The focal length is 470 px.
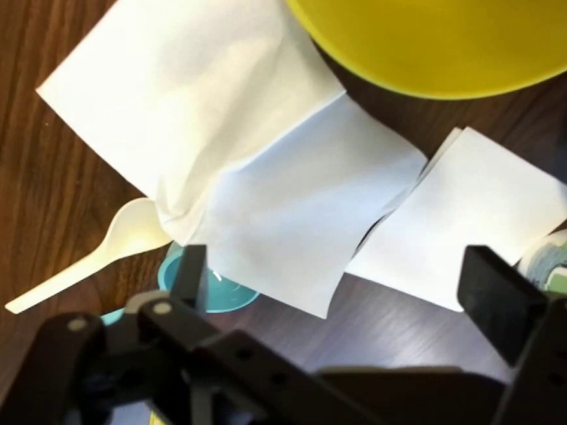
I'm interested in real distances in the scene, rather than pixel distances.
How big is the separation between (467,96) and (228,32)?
0.366 ft

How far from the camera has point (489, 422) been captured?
0.281 feet

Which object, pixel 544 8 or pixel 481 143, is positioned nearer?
pixel 544 8

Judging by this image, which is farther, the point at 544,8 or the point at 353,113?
the point at 353,113

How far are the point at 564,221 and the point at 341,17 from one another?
0.251m

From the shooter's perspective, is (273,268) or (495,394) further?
(273,268)

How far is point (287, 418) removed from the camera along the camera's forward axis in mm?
73

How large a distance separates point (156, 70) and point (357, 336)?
0.883ft

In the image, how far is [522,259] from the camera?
363 millimetres

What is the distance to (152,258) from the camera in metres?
0.305

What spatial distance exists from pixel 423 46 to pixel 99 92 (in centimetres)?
15.5

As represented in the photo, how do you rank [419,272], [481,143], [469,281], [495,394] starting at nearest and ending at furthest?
[495,394]
[469,281]
[481,143]
[419,272]

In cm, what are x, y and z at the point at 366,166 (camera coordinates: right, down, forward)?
(4.8, -2.7, 28.6)

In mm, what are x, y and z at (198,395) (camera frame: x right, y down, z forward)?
(-17, 37, 95)

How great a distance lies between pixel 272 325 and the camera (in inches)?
14.62

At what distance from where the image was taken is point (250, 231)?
11.47 inches

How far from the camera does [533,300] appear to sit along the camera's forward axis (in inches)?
5.15

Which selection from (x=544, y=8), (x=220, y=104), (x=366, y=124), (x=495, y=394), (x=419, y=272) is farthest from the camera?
(x=419, y=272)

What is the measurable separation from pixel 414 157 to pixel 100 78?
0.183 metres

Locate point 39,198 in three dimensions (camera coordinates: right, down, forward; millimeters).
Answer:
(-142, -8, 265)

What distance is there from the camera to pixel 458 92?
0.198m

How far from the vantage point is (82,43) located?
0.218 meters
